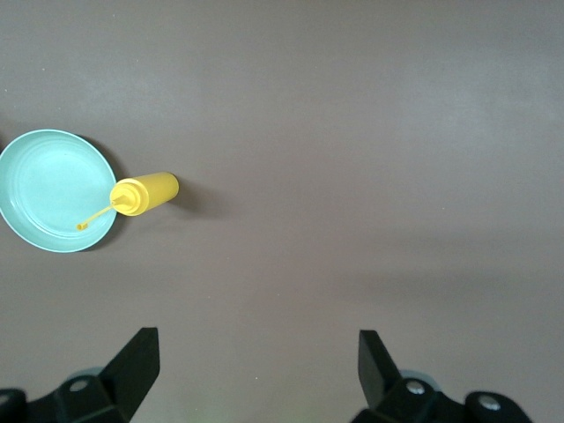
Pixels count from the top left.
[request] Distance of pixel (x=236, y=212) from the lens, in meters?
[reply] 0.566 m
[request] Where along the depth axis is pixel (x=429, y=299), counting from the camera, in meters?
[reply] 0.593 m
[request] depth from camera for pixel (x=462, y=187)
(Unit: meters)
[reply] 0.555 m
[request] Can you see whether pixel (x=170, y=181) or pixel (x=33, y=315) is farther from the camera?
[reply] Pixel (x=33, y=315)
